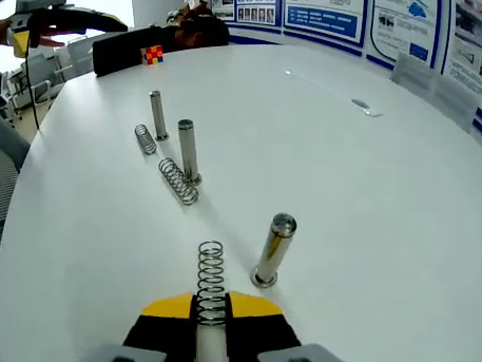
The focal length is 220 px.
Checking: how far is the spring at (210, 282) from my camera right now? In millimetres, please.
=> Close to 129 mm.
